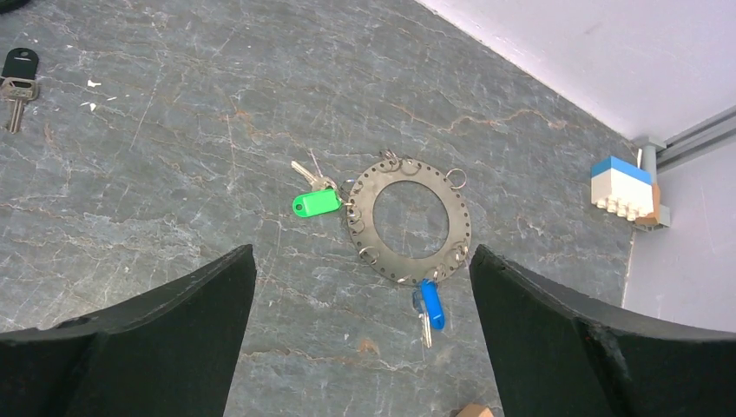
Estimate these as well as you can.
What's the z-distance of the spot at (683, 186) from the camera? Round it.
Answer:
50cm.
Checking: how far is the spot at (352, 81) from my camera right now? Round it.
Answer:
43cm.
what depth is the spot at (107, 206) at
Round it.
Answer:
31cm.
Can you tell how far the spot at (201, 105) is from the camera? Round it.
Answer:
37cm.
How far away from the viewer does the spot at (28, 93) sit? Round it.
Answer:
33cm.
